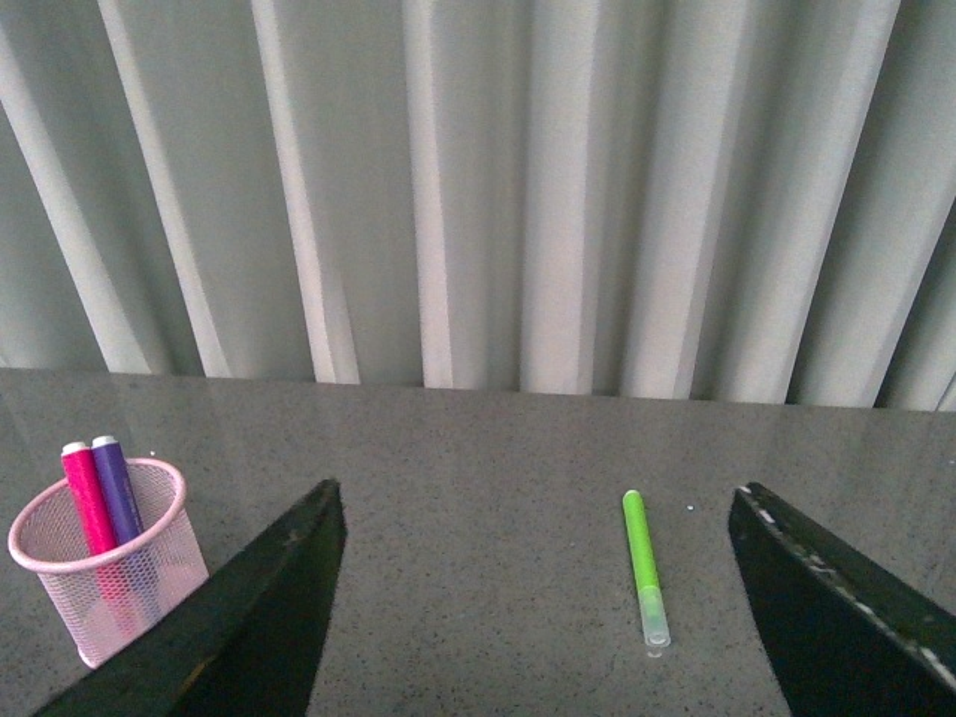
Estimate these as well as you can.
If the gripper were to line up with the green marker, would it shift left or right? Right
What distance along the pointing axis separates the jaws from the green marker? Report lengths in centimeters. Around 24.1 cm
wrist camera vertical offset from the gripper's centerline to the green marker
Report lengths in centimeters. Down: 26.0 cm
